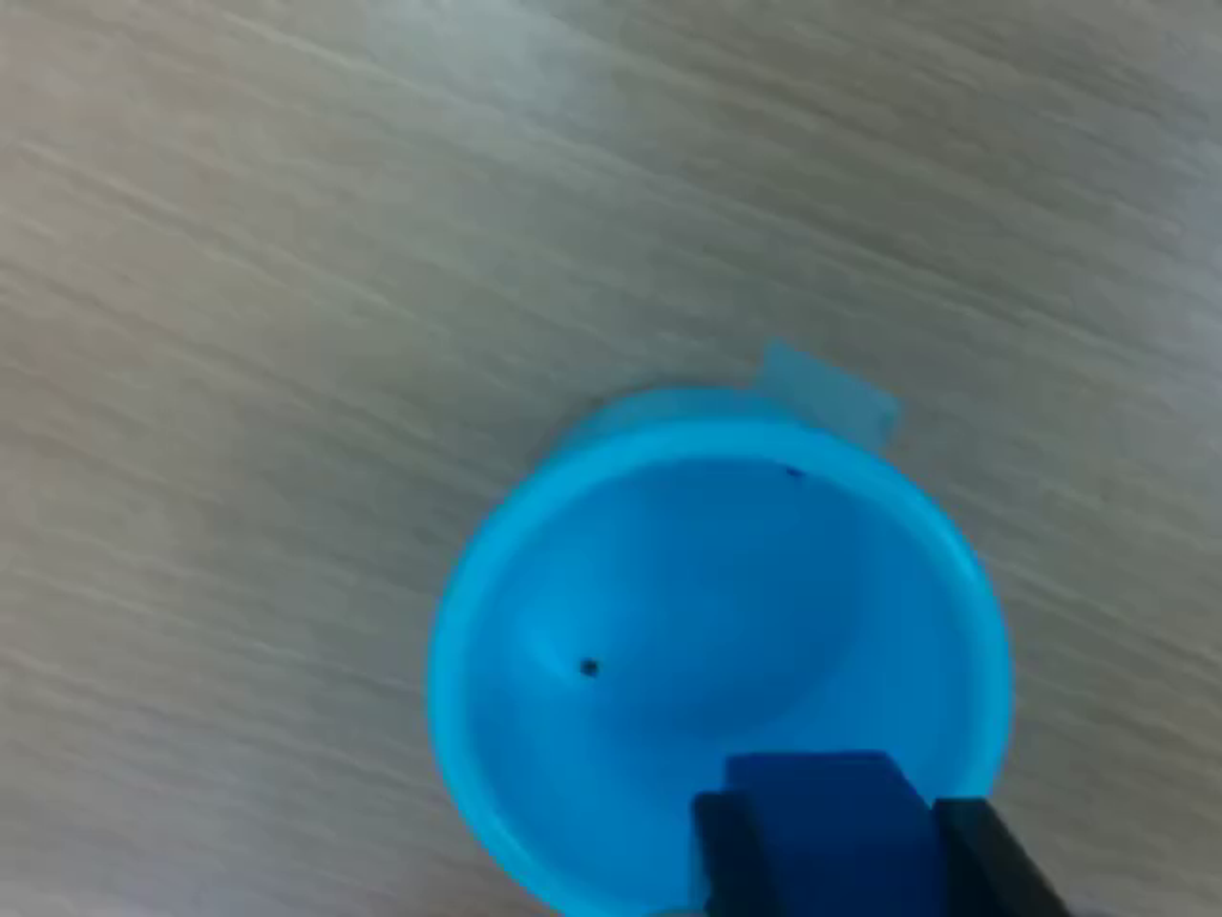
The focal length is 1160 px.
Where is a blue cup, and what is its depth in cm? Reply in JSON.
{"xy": [715, 581], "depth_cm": 26.6}
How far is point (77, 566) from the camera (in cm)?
27.3
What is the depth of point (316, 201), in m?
0.25
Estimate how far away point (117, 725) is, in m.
0.28
